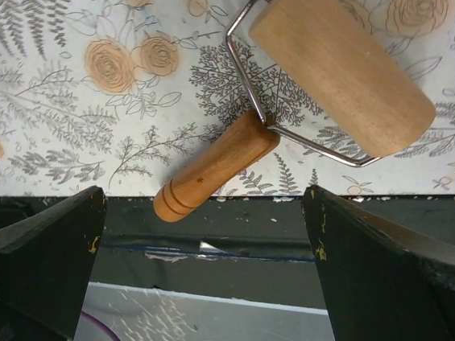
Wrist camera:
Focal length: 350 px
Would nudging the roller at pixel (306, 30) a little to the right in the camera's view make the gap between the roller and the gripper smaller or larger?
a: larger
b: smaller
a
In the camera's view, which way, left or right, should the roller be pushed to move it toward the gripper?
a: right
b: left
b
